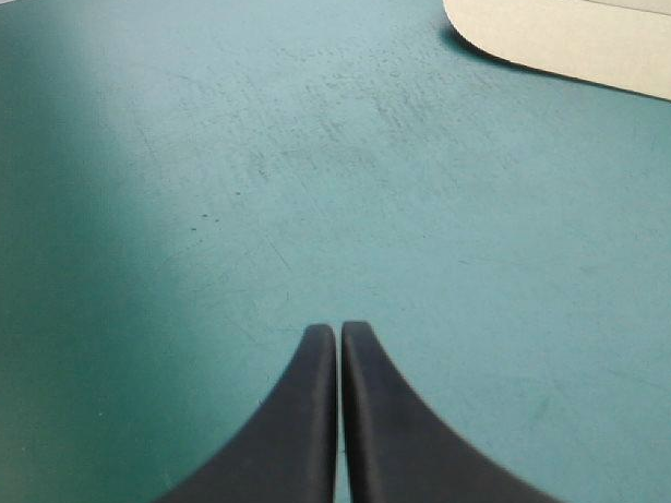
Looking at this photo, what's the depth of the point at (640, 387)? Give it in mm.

291 millimeters.

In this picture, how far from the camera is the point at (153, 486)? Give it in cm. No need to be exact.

27 centimeters.

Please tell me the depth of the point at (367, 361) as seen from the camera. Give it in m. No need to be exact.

0.10 meters.

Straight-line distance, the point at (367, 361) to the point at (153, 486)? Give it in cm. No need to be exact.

21 centimeters.

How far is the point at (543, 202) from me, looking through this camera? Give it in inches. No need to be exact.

15 inches.

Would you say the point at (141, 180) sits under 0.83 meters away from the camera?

Yes.

